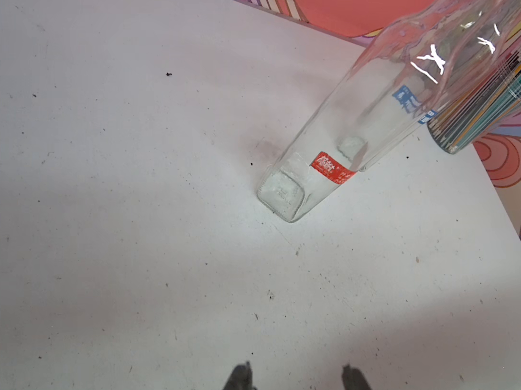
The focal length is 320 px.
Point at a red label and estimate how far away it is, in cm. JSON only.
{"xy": [325, 164], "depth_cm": 26.2}
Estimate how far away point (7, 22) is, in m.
0.277
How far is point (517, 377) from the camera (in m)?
0.428
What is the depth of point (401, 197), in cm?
46.4
